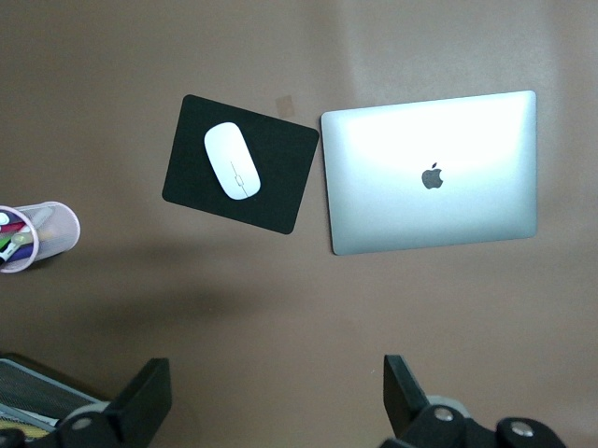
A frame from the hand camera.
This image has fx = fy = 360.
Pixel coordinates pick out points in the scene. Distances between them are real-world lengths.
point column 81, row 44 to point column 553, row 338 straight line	33.0 inches
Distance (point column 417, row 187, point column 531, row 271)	8.7 inches
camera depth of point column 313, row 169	21.1 inches
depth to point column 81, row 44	20.4 inches
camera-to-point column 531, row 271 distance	21.5 inches
